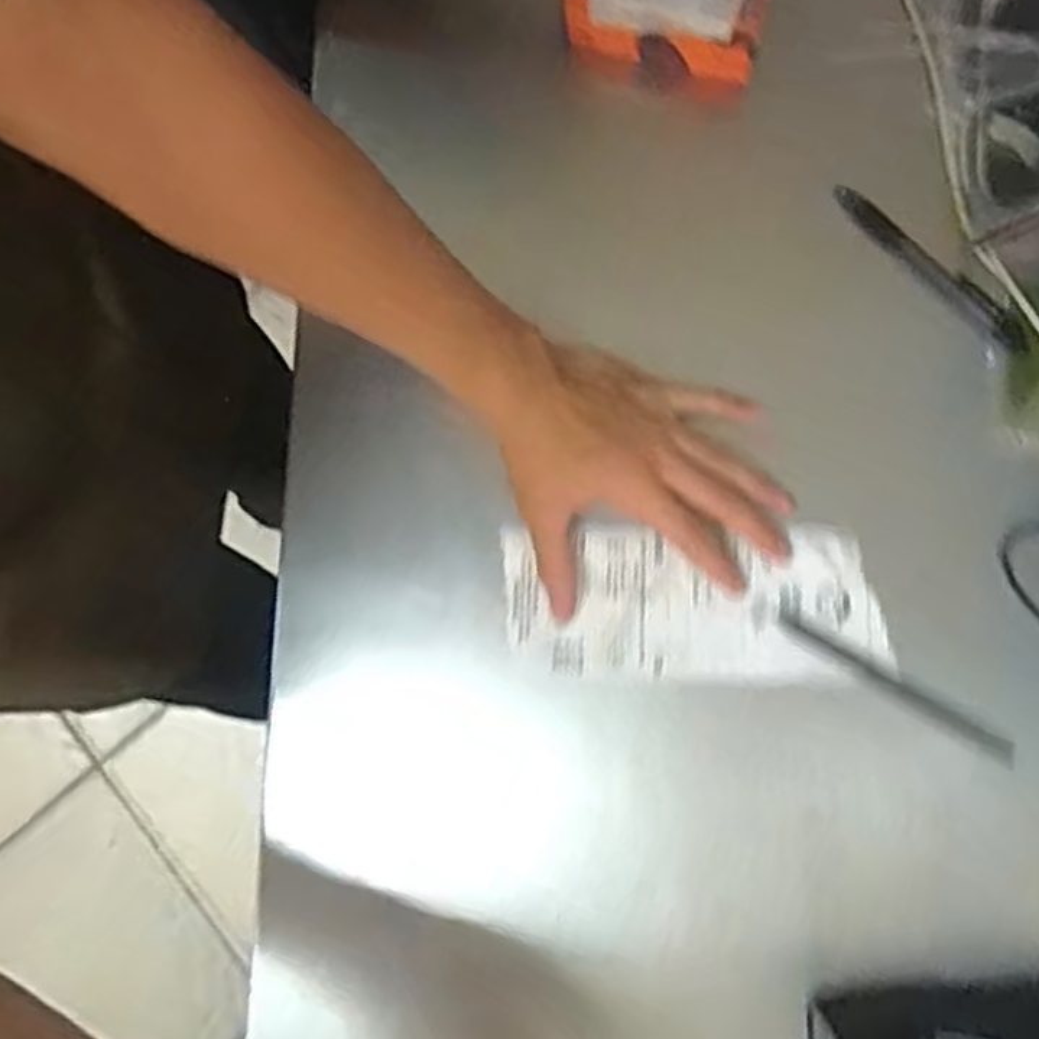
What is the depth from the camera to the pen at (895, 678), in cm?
50.2
